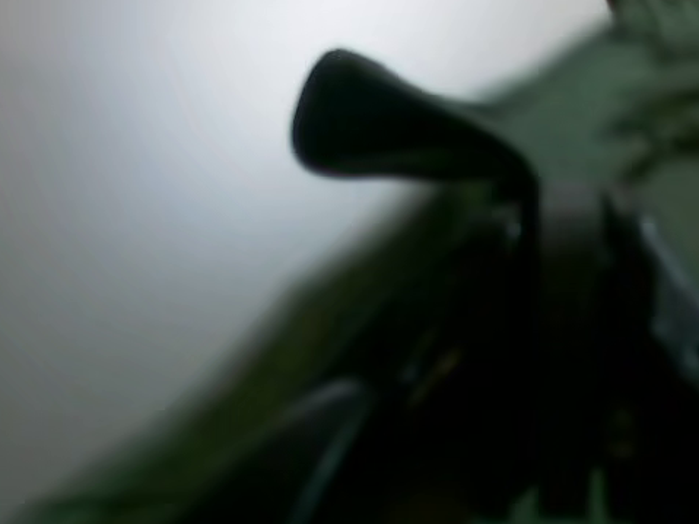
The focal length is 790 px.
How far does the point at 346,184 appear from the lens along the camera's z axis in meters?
0.274

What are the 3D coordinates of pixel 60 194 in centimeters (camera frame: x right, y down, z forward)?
(-6.8, -1.6, 22.0)

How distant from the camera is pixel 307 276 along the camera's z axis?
0.815 ft

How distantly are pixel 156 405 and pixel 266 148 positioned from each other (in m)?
0.091

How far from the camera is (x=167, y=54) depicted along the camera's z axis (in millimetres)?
257

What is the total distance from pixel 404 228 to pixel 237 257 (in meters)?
0.062

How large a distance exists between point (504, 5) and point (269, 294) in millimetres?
223

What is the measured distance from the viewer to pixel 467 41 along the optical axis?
1.161 feet

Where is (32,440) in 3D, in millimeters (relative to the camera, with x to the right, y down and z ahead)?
(-65, 38, 190)

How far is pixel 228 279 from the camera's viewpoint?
0.234 meters

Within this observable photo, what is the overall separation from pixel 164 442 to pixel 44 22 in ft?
0.386

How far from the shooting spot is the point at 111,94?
0.241m

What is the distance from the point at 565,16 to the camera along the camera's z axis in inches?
16.35

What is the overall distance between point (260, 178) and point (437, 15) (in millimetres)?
140

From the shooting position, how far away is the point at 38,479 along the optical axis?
0.614 ft

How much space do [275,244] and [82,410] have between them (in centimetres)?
7.3

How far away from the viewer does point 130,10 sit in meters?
0.257

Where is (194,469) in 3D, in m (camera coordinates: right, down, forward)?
(-0.035, 0.050, 0.204)
